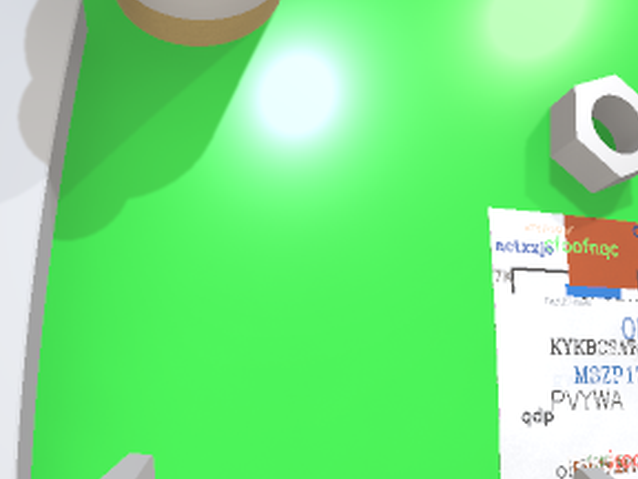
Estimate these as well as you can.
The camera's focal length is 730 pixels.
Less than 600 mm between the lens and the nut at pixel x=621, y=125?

yes

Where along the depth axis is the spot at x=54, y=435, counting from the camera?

about 175 mm

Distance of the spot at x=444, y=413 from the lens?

about 198 mm

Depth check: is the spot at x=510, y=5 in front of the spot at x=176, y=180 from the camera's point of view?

no

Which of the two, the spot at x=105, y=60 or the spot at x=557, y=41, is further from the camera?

the spot at x=557, y=41

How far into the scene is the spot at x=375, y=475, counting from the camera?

about 190 mm

